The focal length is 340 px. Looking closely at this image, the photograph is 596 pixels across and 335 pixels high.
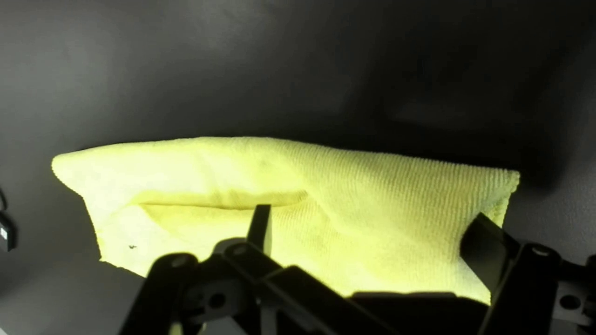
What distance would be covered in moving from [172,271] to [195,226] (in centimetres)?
14.3

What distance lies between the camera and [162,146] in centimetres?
24.8

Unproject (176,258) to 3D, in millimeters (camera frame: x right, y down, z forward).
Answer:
(-38, 28, 106)

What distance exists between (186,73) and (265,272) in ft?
0.54

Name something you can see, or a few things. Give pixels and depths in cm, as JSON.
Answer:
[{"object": "towel", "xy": [372, 199], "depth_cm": 16.9}]

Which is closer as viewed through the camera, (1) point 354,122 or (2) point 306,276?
(2) point 306,276

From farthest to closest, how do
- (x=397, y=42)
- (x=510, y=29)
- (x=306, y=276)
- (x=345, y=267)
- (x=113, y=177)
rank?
(x=113, y=177), (x=345, y=267), (x=397, y=42), (x=510, y=29), (x=306, y=276)

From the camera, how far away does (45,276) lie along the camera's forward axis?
1.846 ft

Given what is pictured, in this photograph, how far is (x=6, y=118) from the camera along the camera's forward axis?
1.238ft

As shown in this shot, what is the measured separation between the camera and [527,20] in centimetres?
12.8

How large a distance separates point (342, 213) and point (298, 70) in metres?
0.08

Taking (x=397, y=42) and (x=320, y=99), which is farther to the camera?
(x=320, y=99)

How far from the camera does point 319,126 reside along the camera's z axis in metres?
0.19

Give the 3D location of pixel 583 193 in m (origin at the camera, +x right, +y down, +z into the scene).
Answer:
(0.119, 0.010, 0.144)

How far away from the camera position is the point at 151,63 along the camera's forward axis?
0.765 ft

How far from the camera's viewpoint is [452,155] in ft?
0.53

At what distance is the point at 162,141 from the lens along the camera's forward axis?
9.98 inches

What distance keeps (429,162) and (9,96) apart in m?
0.41
